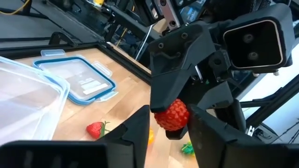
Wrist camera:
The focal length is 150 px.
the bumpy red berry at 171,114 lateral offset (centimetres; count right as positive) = +0.3
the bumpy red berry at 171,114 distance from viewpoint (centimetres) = 9.7
